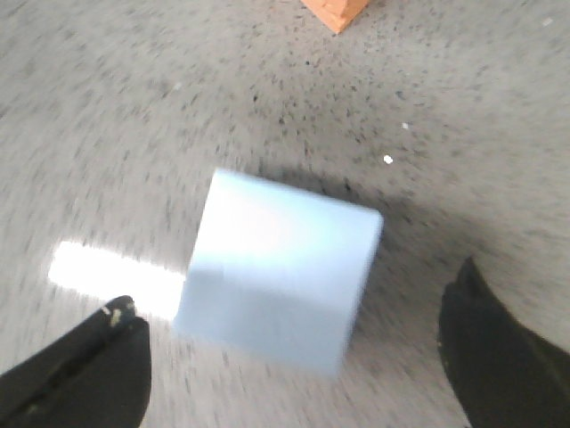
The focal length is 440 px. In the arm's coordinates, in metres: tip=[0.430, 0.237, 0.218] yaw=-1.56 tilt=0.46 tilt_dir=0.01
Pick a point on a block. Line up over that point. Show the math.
Block: pixel (280, 276)
Spot straight below the gripper: (292, 309)
Error right in the image ≈ -0.004 m
Error up in the image ≈ 0.010 m
Image right, in the arm's axes = (cos(yaw), sin(yaw)) = (cos(-1.56), sin(-1.56)) = (0.011, -1.000)
Image up, in the arm's axes = (-sin(yaw), cos(yaw)) = (1.000, 0.011)
Move = error right × image right + error up × image up = -0.004 × (0.011, -1.000) + 0.010 × (1.000, 0.011) = (0.010, 0.004) m
Target = tip + move = (0.430, 0.237) + (0.010, 0.004) = (0.440, 0.241) m
Distance to move = √(0.010² + 0.004²) = 0.011 m
Lined up to begin with (within 0.02 m)? 0.011 < 0.02, so yes
